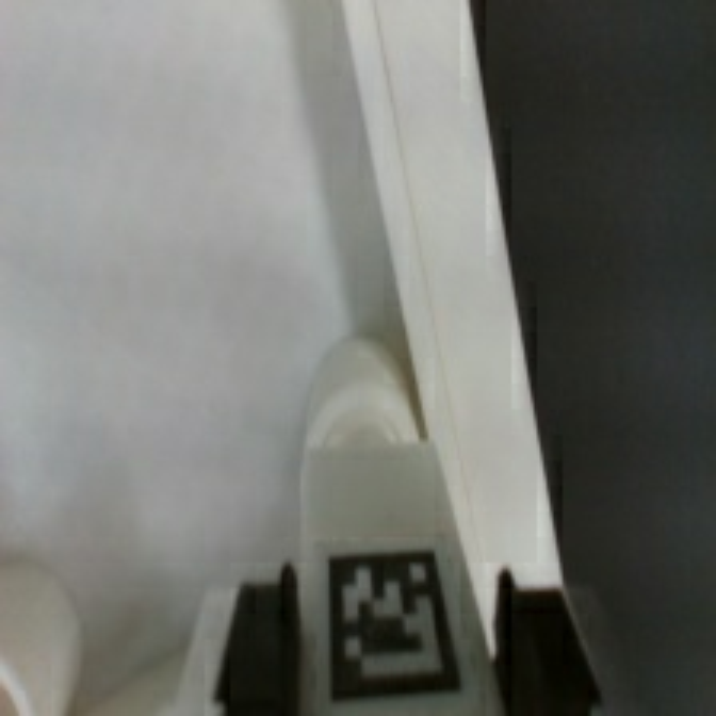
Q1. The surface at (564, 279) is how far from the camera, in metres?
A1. 0.158 metres

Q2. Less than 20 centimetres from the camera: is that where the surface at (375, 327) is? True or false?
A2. true

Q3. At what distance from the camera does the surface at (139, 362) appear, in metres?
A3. 0.153 metres

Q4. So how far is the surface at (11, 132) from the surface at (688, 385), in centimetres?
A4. 21.1 centimetres

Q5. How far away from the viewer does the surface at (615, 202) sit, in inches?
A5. 6.1 inches

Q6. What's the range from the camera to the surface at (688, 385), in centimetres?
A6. 16.5 centimetres

